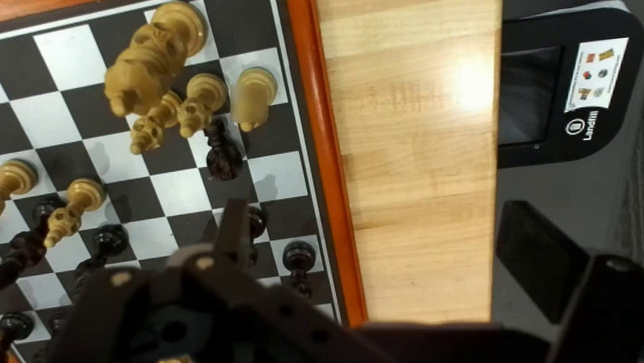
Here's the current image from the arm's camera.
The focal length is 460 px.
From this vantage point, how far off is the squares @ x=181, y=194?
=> 36.3 cm
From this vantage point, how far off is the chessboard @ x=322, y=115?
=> 33.4 cm
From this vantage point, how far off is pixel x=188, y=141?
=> 33.9 cm
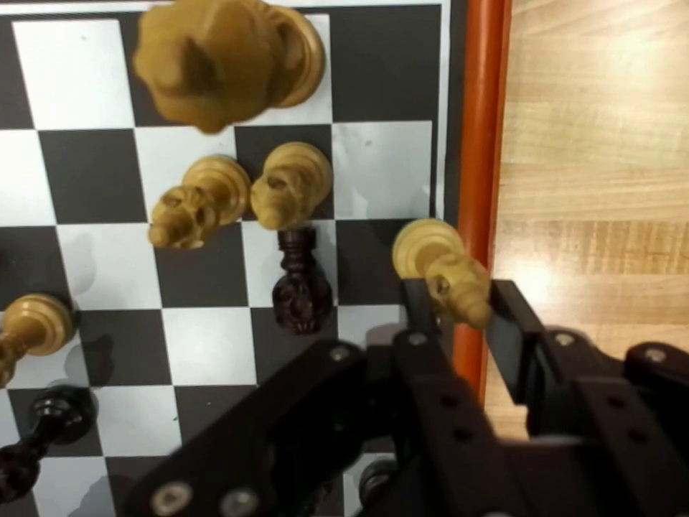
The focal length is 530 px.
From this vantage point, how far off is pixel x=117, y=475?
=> 27.3 cm
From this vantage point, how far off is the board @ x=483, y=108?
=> 21.2 cm
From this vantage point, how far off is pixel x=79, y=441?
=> 26.6 cm
